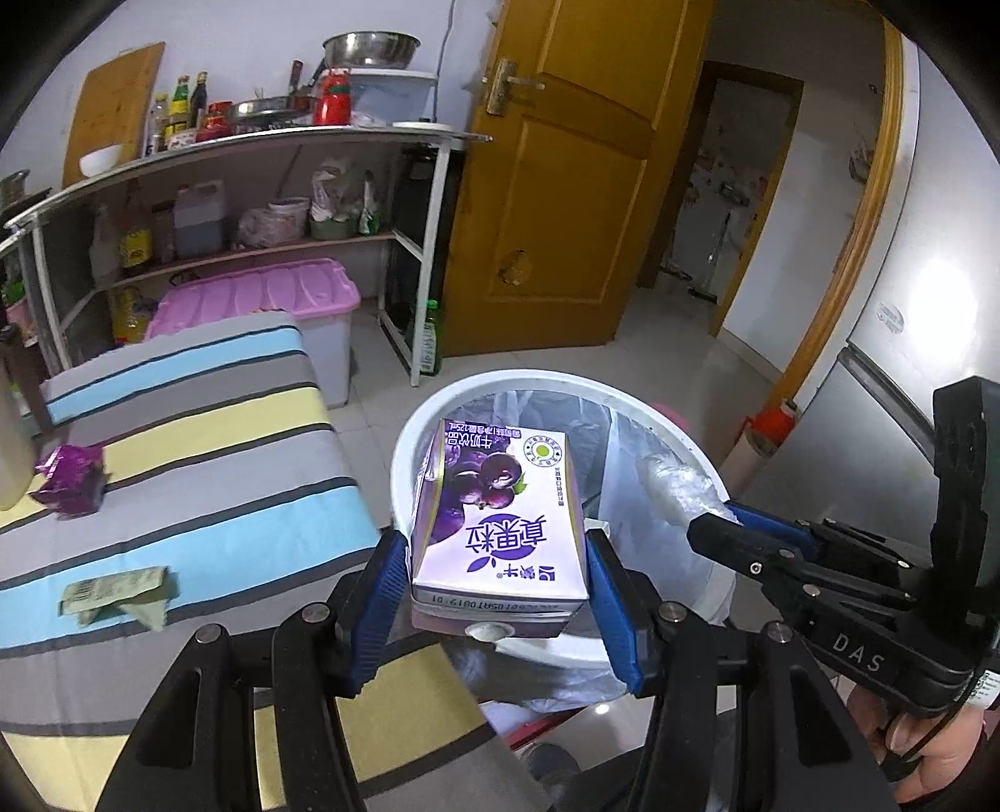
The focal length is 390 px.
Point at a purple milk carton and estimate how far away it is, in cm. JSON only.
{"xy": [498, 559], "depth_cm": 10.4}
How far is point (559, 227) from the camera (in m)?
1.10
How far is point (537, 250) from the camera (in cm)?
113.1
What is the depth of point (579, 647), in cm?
15.6
